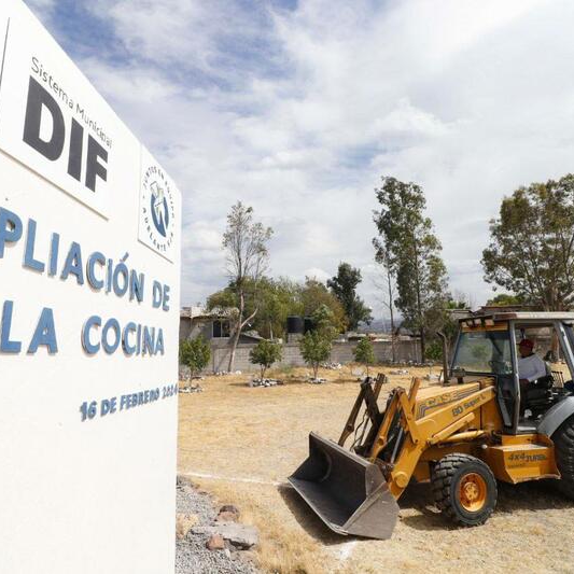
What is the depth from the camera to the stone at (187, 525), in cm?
467.0
